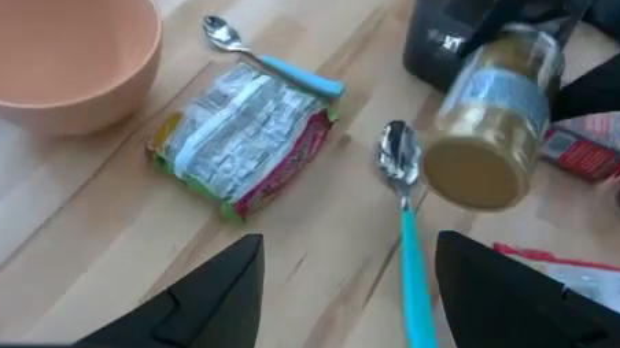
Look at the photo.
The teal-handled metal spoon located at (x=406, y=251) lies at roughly 33.1 cm from the camera.
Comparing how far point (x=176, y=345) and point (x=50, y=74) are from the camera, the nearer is point (x=176, y=345).
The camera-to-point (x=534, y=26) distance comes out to 27.4 cm.
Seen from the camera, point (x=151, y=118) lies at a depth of 37.8 cm.
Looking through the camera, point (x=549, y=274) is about 31.5 cm away.
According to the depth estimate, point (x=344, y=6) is 48.8 cm from the camera.
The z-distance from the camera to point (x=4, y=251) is 30.6 cm.
